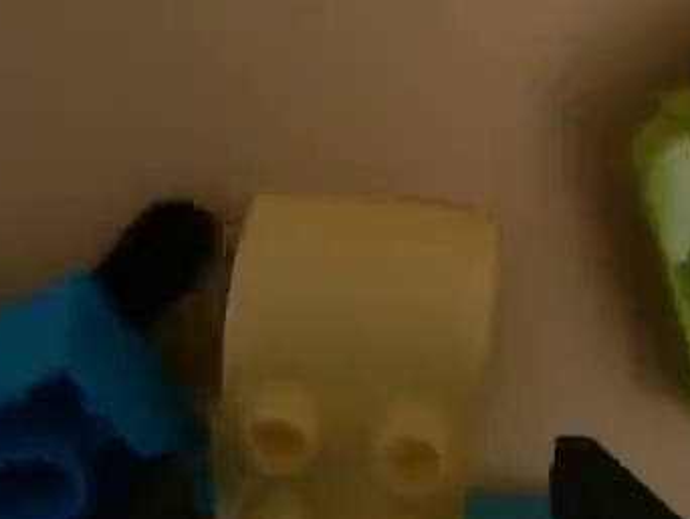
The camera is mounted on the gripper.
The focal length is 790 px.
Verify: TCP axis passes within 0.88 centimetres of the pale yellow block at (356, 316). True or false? False.
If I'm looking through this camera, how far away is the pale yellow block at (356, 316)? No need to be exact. Close to 9 centimetres.
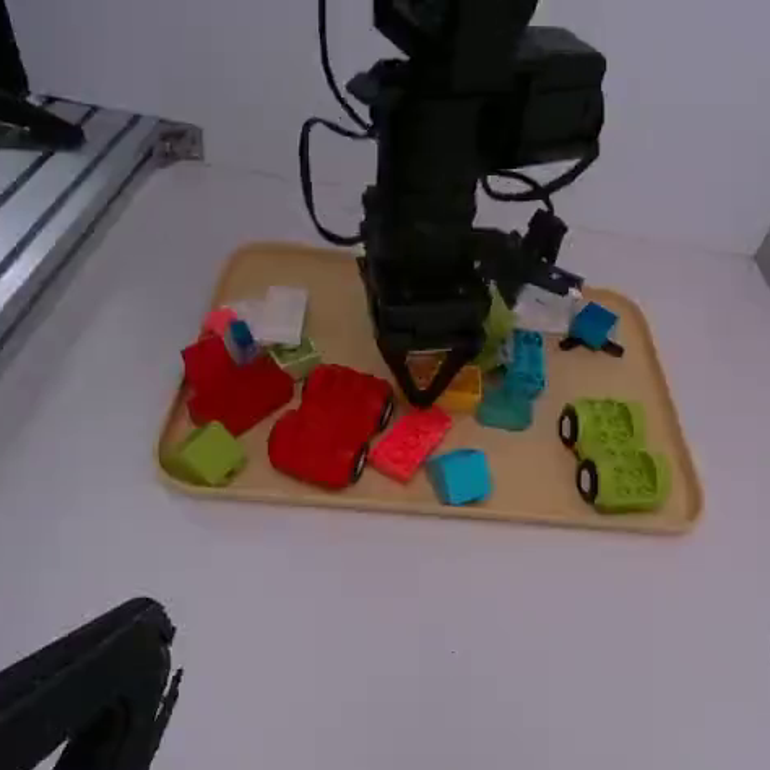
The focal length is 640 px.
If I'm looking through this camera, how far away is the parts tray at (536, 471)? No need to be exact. Close to 46 centimetres.
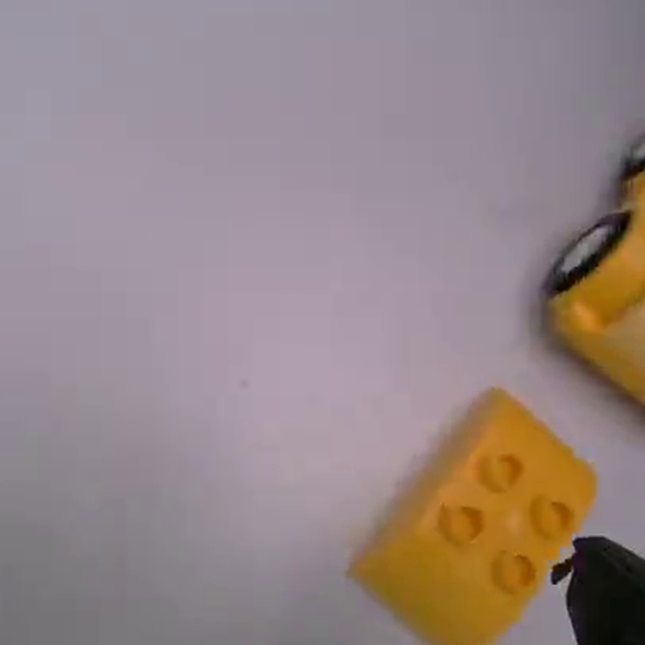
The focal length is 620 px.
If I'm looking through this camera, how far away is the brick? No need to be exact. Close to 14 centimetres.
